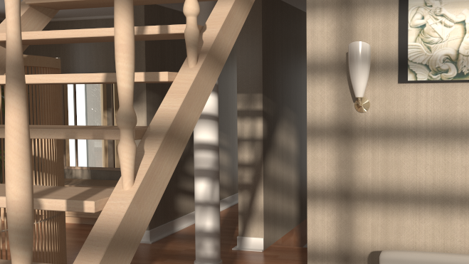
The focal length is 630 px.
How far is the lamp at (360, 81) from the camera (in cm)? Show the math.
Endpoints: (359, 41), (359, 112)
True span ≈ 36.0 cm
Span in the image = 112 − 41 = 71 px
Depth = focal length × true span ÷ span in the image = 630 × 36.0 ÷ 71 = 319.4 cm
